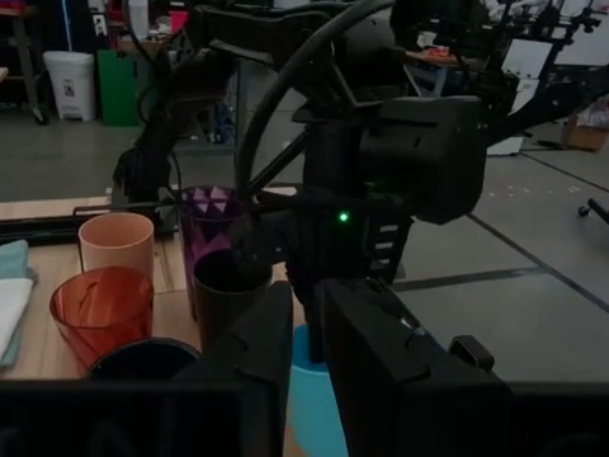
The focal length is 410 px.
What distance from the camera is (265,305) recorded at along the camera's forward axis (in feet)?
0.286

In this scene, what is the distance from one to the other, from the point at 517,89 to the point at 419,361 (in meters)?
4.270

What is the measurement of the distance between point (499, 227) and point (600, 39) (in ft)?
7.706

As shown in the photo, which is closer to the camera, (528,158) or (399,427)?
(399,427)

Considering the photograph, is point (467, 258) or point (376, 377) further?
point (467, 258)

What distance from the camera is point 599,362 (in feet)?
6.141

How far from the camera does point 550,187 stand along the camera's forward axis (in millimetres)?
3794

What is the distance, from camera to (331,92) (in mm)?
287

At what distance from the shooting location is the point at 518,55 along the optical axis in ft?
12.307

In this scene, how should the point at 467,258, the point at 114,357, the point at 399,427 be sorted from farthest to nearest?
the point at 467,258
the point at 114,357
the point at 399,427

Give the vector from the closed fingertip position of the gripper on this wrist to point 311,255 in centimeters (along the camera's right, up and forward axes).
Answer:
(0.2, -0.1, 20.5)

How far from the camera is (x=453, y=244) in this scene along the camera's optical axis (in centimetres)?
267.1

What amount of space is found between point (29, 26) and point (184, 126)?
415.1cm

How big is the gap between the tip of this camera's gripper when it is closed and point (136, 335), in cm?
30.2

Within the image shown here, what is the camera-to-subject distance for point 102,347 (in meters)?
0.343

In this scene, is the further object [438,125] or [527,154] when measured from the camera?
[527,154]

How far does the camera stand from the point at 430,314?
6.658ft

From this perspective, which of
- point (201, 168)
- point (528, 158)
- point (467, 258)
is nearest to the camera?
point (467, 258)

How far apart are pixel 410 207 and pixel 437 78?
4.922 metres

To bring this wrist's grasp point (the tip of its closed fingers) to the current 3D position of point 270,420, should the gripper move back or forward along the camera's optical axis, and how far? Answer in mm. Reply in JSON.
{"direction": "back", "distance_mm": 54}

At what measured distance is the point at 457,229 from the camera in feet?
9.448

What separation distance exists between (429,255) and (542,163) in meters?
2.721

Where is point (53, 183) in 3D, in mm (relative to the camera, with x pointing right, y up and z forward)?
(-1732, 311, 2715)

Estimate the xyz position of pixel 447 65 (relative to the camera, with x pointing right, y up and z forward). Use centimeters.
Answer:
(150.1, 172.4, 445.3)

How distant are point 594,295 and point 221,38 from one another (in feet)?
8.561

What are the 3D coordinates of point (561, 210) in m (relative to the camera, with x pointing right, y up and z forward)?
(2.024, 0.144, 3.371)

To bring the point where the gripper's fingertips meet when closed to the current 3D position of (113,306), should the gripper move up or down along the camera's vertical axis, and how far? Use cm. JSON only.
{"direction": "down", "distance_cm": 6.1}
